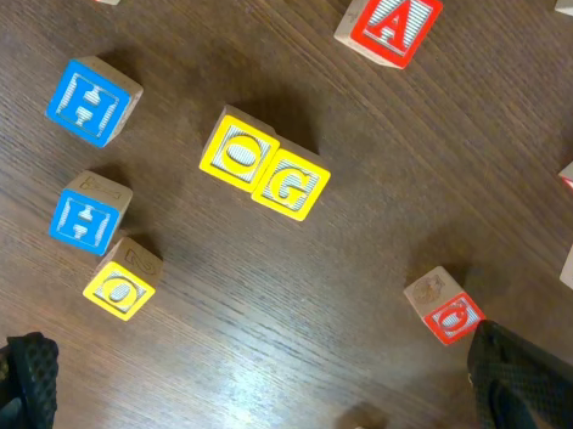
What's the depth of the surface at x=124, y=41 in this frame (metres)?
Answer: Around 0.192m.
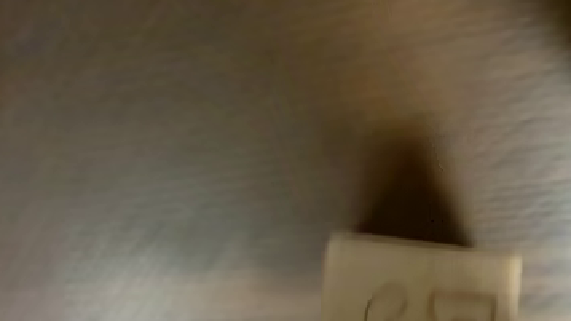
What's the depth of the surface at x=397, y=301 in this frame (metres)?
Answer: Around 0.079m.
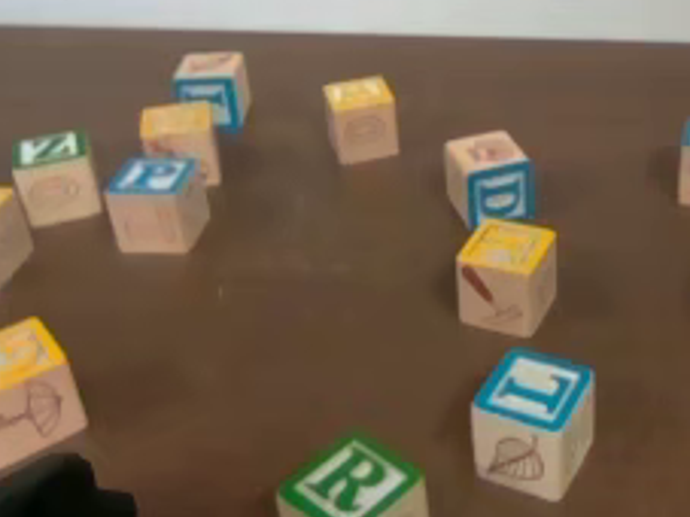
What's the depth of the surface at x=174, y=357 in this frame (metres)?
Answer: Around 0.402m.
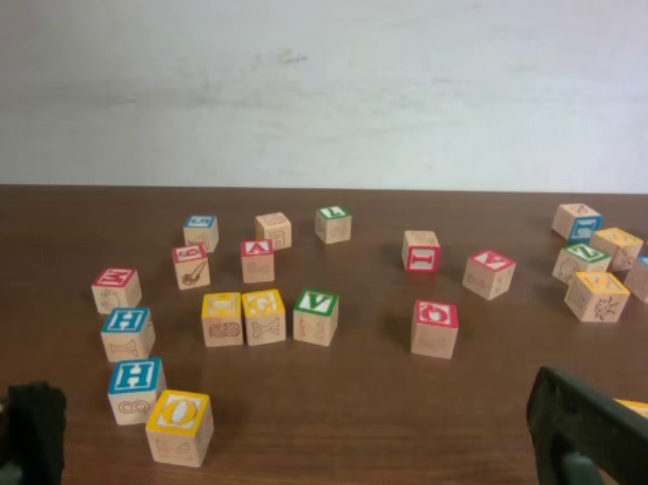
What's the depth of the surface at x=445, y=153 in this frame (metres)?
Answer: Around 0.626m.
